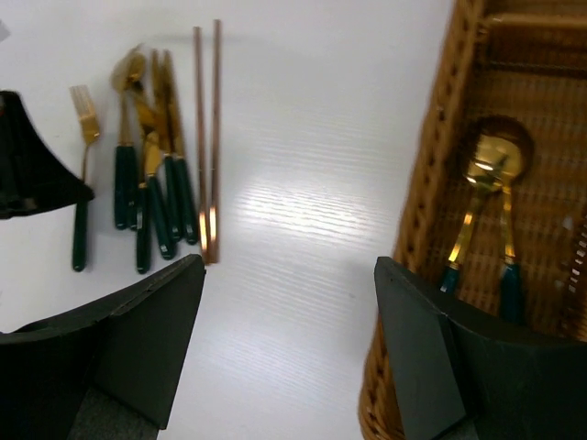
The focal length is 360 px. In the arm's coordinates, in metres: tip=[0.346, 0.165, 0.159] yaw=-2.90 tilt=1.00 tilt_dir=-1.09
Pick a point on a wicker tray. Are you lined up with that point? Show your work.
Wicker tray: at (515, 59)
Where the gripper would land if lowered straight down: (358, 257)
Gap right in the image ≈ 0.111 m
Gap up in the image ≈ 0.131 m
Image right, in the arm's axes = (cos(yaw), sin(yaw)) = (cos(-2.90), sin(-2.90)) = (-0.971, -0.239)
Image up, in the arm's axes = (-sin(yaw), cos(yaw)) = (0.239, -0.971)
Move = gap right × image right + gap up × image up = 0.111 × (-0.971, -0.239) + 0.131 × (0.239, -0.971) = (-0.076, -0.154) m
New position = tip + move = (0.346, 0.165) + (-0.076, -0.154) = (0.270, 0.011) m
Distance to move = √((-0.076)² + (-0.154)²) = 0.172 m
Lined up (within 0.02 m)? 0.172 ≥ 0.02, so no
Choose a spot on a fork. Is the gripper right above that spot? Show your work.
Fork: at (80, 93)
Where the gripper would land if lowered straight down: (358, 257)
Gap right in the image ≈ -0.305 m
Gap up in the image ≈ 0.176 m
Image right, in the arm's axes = (cos(yaw), sin(yaw)) = (cos(-2.90), sin(-2.90)) = (-0.971, -0.239)
Image up, in the arm's axes = (-sin(yaw), cos(yaw)) = (0.239, -0.971)
Move = gap right × image right + gap up × image up = -0.305 × (-0.971, -0.239) + 0.176 × (0.239, -0.971) = (0.338, -0.098) m
New position = tip + move = (0.346, 0.165) + (0.338, -0.098) = (0.684, 0.067) m
Distance to move = √(0.338² + (-0.098)²) = 0.352 m
Lined up (within 0.02 m)? 0.352 ≥ 0.02, so no
